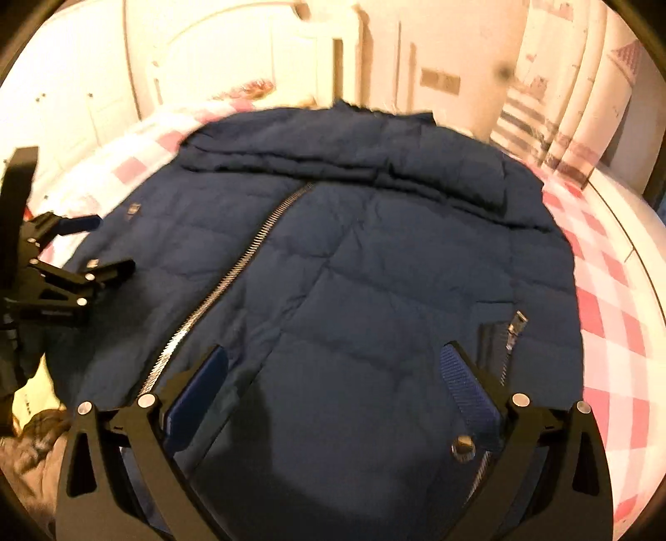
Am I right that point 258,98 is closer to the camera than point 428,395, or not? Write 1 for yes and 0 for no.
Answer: 0
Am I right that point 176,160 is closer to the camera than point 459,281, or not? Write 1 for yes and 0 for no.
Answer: 0
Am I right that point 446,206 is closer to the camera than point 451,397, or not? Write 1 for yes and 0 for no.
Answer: 0
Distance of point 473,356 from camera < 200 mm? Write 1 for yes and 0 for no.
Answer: 1
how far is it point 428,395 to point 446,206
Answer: 167 mm
